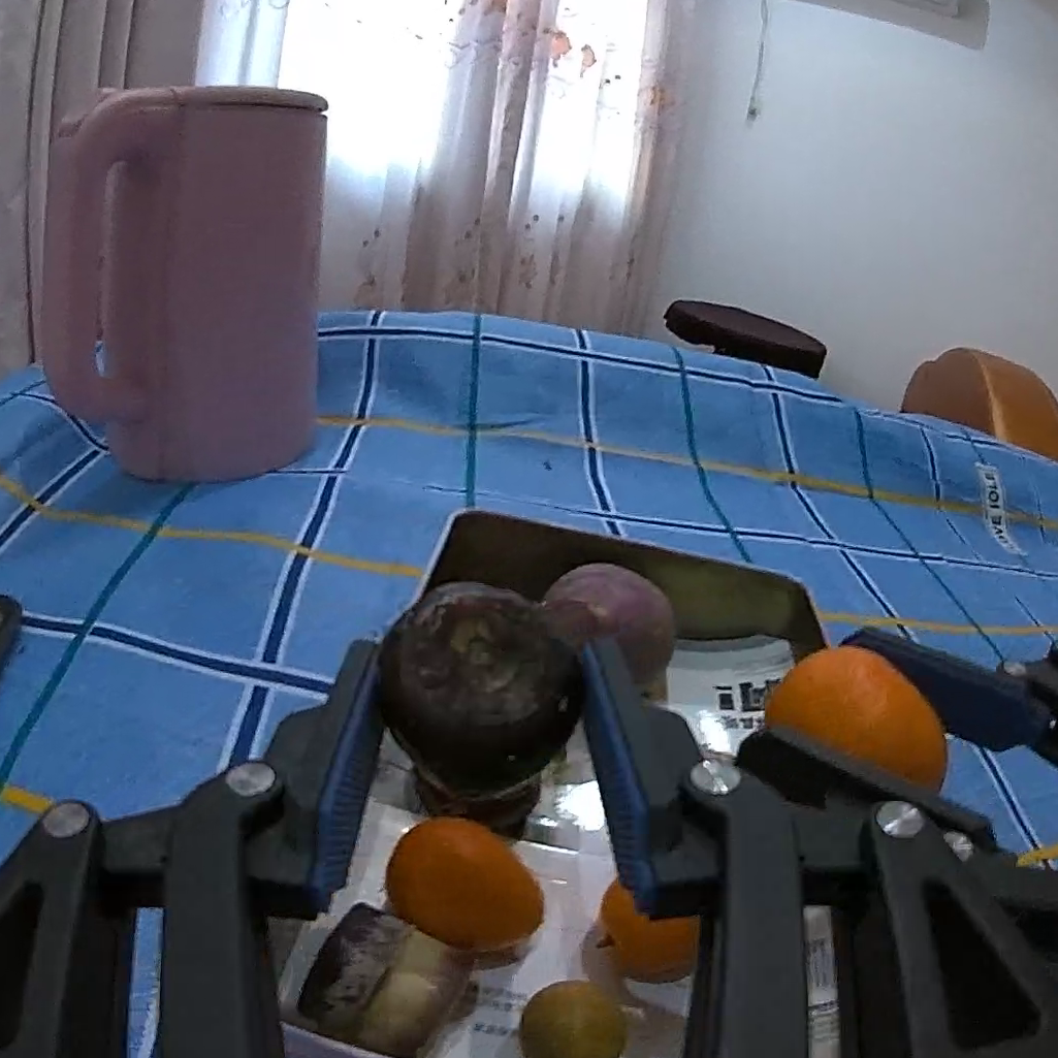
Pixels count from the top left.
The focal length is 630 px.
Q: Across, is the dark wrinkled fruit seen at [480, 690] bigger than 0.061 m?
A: No
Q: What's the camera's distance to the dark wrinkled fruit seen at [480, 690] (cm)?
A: 10.3
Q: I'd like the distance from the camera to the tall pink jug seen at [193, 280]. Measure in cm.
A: 27.8
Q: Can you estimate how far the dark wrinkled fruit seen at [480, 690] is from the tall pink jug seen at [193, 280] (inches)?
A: 10.5
